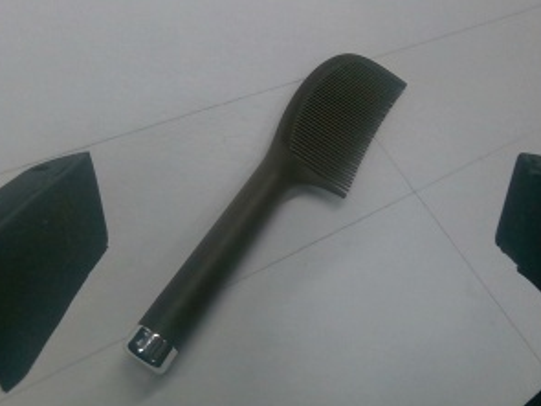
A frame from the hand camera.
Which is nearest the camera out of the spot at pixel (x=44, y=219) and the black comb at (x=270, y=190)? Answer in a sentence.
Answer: Between the spot at pixel (x=44, y=219) and the black comb at (x=270, y=190), the lens is nearest to the spot at pixel (x=44, y=219).
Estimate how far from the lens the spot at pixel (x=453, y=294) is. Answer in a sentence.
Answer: The depth of the spot at pixel (x=453, y=294) is 19.5 cm.
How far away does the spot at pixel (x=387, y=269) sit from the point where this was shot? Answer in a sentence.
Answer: Measured from the camera, the spot at pixel (x=387, y=269) is 19.5 cm away.
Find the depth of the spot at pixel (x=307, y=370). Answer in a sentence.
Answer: The scene depth at the spot at pixel (x=307, y=370) is 16.7 cm.
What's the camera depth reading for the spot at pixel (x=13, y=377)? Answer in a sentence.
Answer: The z-distance from the camera to the spot at pixel (x=13, y=377) is 6.3 cm.
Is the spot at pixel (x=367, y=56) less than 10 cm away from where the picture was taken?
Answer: No
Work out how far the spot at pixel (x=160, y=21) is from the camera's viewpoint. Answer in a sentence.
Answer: The depth of the spot at pixel (x=160, y=21) is 24.6 cm.
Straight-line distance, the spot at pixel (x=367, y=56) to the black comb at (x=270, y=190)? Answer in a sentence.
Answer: distance from the spot at pixel (x=367, y=56) to the black comb at (x=270, y=190) is roughly 13.5 cm
